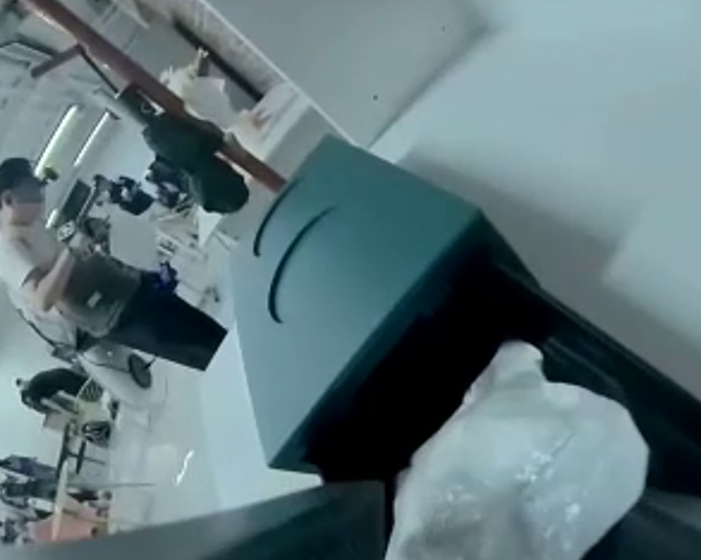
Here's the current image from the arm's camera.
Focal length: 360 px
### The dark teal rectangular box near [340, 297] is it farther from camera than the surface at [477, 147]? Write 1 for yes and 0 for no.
0

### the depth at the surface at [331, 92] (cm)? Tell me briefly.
The estimated depth of the surface at [331, 92] from the camera is 39.1 centimetres.

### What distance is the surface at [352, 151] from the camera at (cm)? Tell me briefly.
The range from the camera to the surface at [352, 151] is 26.9 centimetres.

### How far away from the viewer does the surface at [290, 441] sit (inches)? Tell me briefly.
The distance between the lens and the surface at [290, 441] is 6.4 inches.

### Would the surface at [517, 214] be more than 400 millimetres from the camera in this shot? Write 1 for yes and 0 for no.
0

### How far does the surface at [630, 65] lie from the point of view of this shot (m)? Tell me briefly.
The camera sees the surface at [630, 65] at a depth of 0.198 metres.

